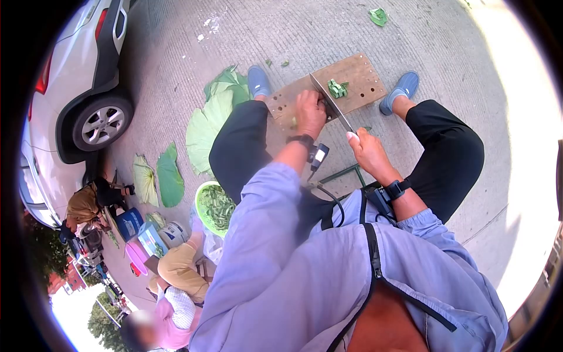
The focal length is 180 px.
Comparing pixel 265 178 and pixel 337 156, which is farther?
pixel 337 156

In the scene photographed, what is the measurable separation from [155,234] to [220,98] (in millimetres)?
889

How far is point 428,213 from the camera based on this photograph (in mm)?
315

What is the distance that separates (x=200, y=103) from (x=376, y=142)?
34.44 inches

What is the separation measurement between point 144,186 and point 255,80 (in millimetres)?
1170

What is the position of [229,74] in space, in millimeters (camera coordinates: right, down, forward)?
(-324, -522, 727)

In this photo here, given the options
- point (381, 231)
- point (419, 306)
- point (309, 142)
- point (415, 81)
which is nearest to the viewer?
point (419, 306)

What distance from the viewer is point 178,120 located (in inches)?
34.08

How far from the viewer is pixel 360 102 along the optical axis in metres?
0.474

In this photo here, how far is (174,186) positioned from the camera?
1003 millimetres

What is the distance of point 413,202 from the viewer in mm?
336

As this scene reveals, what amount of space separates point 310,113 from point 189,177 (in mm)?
867

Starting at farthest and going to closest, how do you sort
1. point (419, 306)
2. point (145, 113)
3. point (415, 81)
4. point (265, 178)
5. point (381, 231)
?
point (145, 113), point (415, 81), point (265, 178), point (381, 231), point (419, 306)

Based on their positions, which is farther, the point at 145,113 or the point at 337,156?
the point at 145,113

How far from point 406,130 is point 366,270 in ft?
2.300

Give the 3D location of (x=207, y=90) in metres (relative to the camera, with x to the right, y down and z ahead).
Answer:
(-0.461, -0.477, 0.775)

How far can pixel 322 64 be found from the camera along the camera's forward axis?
653 millimetres

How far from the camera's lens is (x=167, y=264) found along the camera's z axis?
69.7cm

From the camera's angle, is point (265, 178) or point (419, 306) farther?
point (265, 178)

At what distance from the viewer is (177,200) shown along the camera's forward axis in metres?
1.043

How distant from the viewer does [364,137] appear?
397 millimetres

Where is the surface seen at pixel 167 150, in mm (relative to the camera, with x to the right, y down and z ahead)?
(-822, -200, 938)

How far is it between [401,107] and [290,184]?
0.510m
